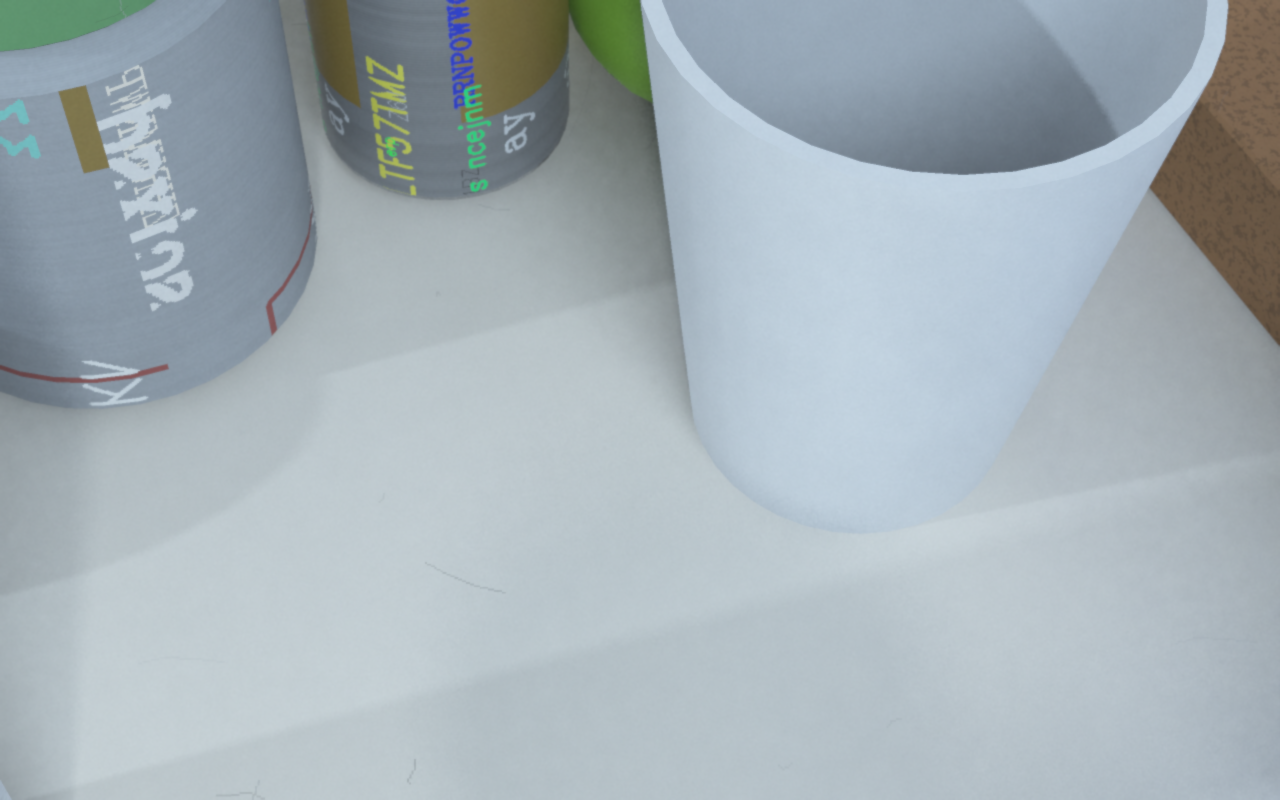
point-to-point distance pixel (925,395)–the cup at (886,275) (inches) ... 1.5
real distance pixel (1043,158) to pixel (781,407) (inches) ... 2.7
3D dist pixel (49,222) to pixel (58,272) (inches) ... 0.5
